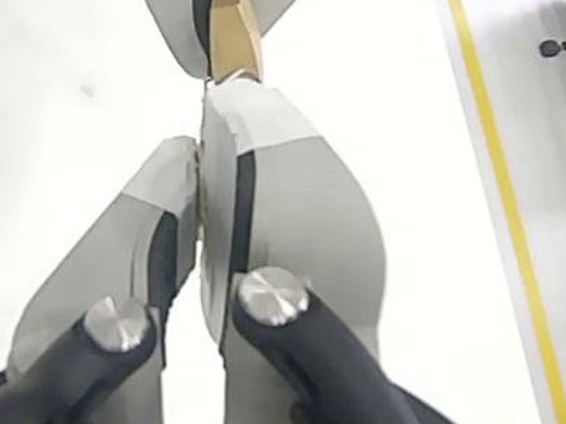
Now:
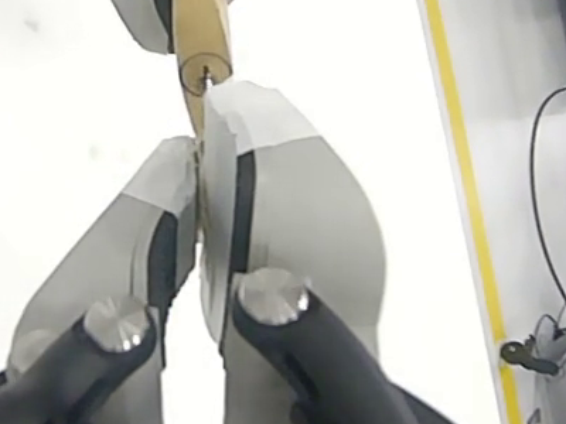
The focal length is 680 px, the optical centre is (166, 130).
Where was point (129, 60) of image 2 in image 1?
[177, 123]
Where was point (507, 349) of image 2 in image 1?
out of view
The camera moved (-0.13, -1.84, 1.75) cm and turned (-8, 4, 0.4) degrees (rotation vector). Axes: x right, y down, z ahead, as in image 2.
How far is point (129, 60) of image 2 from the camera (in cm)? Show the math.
In image 1: (177, 123)
Lens distortion: small
Corrected for the turn = (177, 123) rotated by (8, -4, -0.4) degrees = (129, 27)
Disparity in y = 27 − 60 = -33 px
Pixels from centre = 27 − 130 = -103 px
Depth = (focal length × move down − pixels from centre × move ahead) ÷ disparity = (680 × (-1.84) − (-103) × 1.75) ÷ (-33) = (-1251.2 − (-180.25)) ÷ (-33) = -1070.95 ÷ (-33) = 32.5 cm
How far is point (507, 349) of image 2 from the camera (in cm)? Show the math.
In image 1: out of view, so can't triangulate
Estimated depth ≈ 206.5 cm
